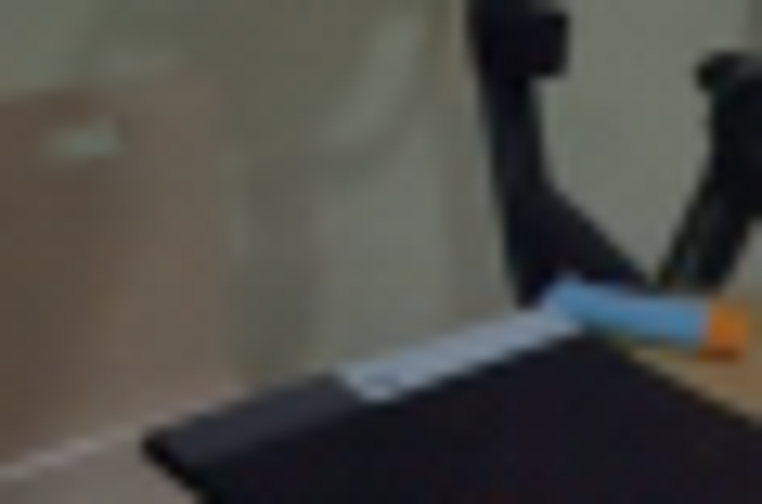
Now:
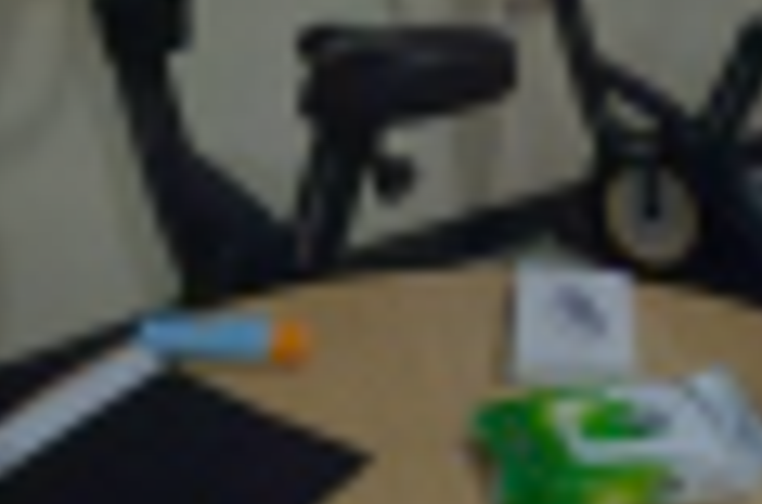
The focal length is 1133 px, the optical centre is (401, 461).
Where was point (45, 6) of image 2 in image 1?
[404, 26]
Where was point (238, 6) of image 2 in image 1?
[597, 67]
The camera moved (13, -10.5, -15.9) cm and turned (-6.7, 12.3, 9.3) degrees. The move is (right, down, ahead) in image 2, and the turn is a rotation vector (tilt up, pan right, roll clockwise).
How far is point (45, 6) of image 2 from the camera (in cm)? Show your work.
Same point in image 1: (404, 26)
Lens distortion: too large to triangulate
Depth ≈ 198.4 cm
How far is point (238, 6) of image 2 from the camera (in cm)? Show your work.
Same point in image 1: (597, 67)
Lens distortion: too large to triangulate
Depth ≈ 226.1 cm
